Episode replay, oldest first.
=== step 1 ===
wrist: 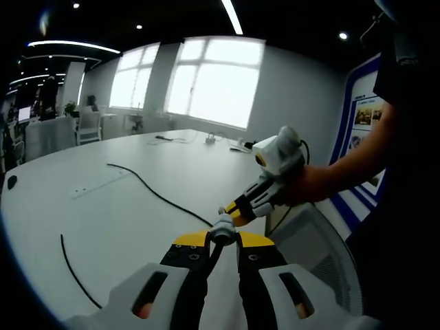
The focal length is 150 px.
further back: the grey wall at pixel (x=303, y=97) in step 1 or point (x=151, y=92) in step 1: point (x=151, y=92) in step 1
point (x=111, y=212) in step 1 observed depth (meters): 0.31
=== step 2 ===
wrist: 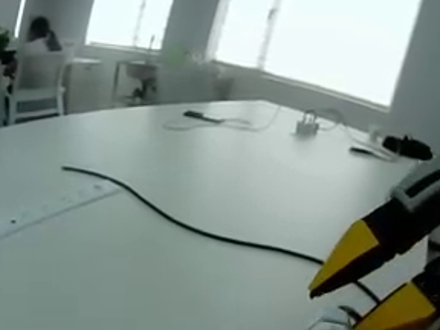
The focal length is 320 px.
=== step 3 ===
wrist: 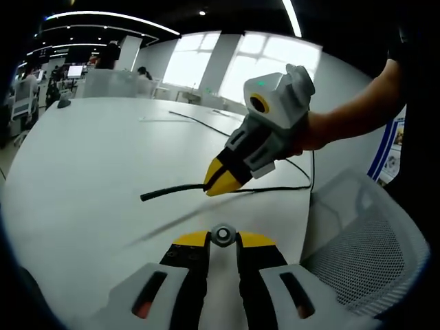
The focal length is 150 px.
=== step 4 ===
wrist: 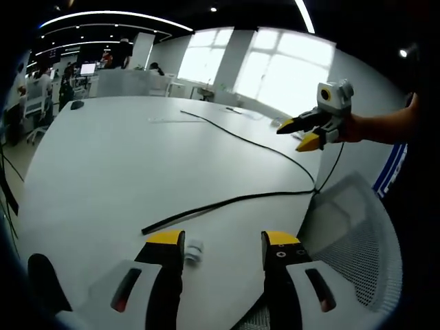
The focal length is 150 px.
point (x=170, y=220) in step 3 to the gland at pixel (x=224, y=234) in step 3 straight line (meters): 0.08
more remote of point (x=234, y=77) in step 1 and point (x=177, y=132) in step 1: point (x=234, y=77) in step 1
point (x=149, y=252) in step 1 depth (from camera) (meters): 0.25
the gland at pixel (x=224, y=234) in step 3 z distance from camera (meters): 0.12
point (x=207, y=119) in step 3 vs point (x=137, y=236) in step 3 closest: point (x=137, y=236) in step 3
